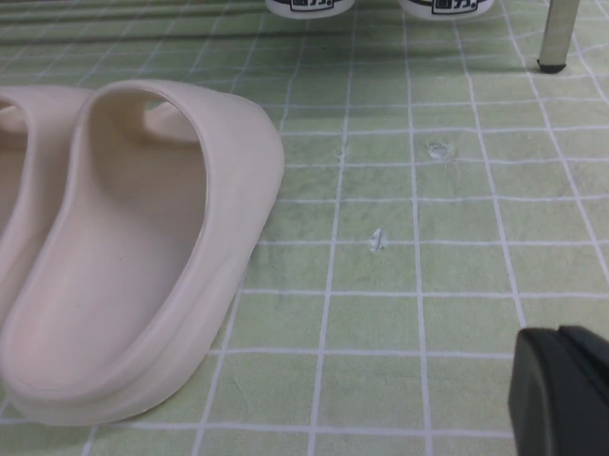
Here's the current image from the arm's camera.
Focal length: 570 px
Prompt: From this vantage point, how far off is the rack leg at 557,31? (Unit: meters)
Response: approx. 0.45 meters

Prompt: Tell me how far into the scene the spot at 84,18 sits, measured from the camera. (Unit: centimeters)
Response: approx. 67 centimeters

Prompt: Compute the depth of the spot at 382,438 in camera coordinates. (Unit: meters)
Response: approx. 0.24 meters

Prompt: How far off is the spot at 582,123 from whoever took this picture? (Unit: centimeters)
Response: approx. 40 centimeters

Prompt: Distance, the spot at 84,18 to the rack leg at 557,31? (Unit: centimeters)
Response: approx. 51 centimeters

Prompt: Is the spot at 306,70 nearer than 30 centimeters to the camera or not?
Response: nope

